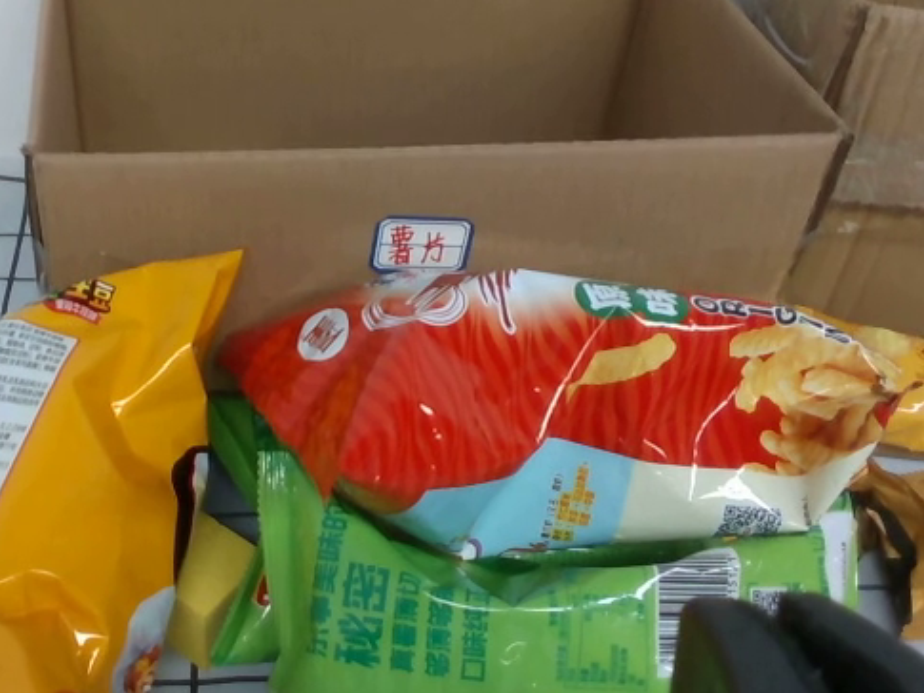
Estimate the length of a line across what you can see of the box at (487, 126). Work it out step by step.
True span ≈ 30.1 cm
Endpoints: (33, 124), (839, 129)
Span in pixels = sqrt((839 - 33)^2 + (129 - 124)^2) = 806 px
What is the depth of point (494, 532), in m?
0.361
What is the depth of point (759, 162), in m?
0.435
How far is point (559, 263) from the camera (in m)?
0.455
